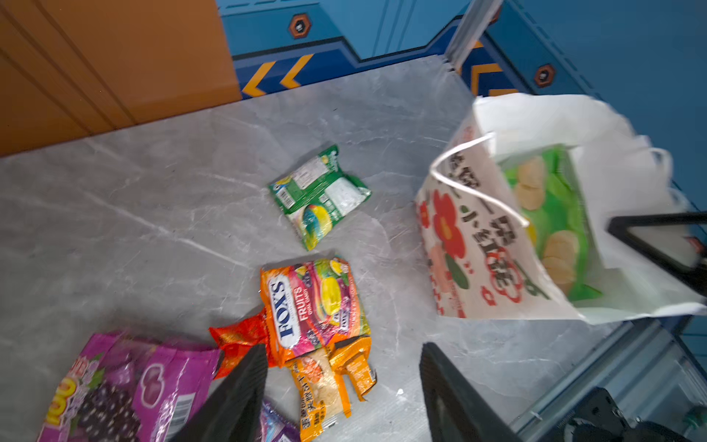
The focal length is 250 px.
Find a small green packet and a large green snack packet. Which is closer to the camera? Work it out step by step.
Small green packet: pixel (319, 196), depth ≈ 43.4 cm
Large green snack packet: pixel (551, 214), depth ≈ 27.9 cm
Compare the depths: 27.9 < 43.4
Answer: large green snack packet
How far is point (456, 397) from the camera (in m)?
0.071
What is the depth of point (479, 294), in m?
0.280
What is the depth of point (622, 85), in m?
0.446
